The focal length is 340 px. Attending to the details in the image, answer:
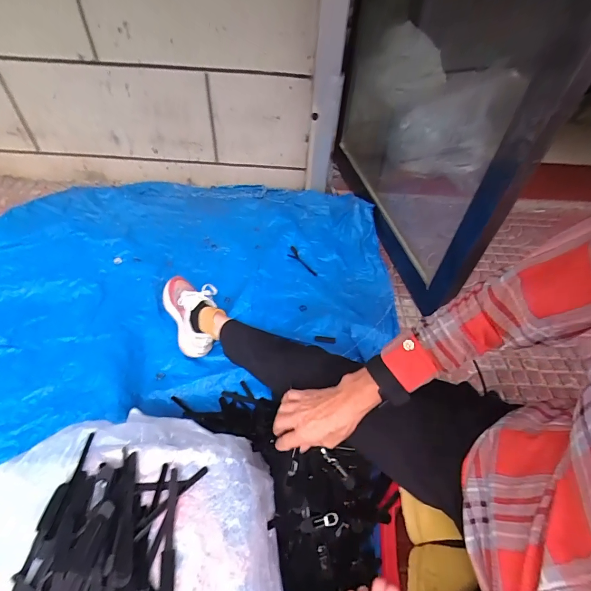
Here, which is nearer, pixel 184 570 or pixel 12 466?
pixel 184 570

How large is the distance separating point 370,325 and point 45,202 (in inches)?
46.14

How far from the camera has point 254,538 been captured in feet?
1.422

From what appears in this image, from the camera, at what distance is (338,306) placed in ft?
3.307

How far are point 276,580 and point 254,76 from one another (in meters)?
1.209

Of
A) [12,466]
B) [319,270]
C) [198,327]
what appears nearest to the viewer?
[12,466]

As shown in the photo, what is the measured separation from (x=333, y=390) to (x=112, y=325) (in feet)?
2.399

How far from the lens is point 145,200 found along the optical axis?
4.100ft

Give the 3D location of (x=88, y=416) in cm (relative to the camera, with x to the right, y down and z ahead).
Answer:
(-46.7, 27.2, 76.2)

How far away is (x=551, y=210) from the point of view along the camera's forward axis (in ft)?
4.749

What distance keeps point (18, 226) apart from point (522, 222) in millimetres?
1827

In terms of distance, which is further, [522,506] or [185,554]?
[185,554]

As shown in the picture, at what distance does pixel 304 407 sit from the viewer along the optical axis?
443 mm

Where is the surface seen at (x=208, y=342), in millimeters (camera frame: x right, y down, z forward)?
(-214, 115, 831)

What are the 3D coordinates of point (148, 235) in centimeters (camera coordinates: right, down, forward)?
(-50.7, -20.8, 116.9)

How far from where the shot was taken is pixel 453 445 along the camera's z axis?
1.713 feet

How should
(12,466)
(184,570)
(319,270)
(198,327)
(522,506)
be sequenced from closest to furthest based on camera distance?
(522,506)
(184,570)
(12,466)
(198,327)
(319,270)

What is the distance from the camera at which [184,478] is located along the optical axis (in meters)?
0.473

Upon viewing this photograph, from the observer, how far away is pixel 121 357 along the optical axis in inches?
33.76

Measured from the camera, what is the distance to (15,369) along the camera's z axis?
83.7 centimetres

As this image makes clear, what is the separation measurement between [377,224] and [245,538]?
39.50 inches

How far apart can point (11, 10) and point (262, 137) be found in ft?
2.577

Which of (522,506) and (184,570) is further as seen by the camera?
(184,570)
